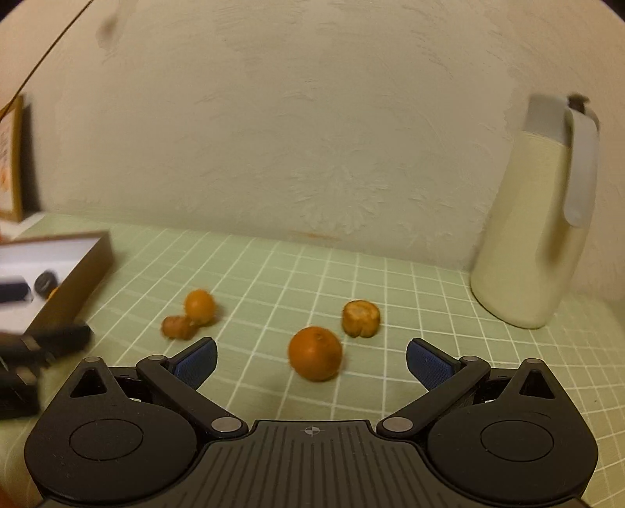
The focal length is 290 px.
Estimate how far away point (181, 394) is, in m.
0.067
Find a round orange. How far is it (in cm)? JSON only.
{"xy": [198, 302], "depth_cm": 25.8}
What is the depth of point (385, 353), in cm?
25.5
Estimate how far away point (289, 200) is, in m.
0.422
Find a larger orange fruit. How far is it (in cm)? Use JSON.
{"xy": [315, 351], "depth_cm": 21.1}
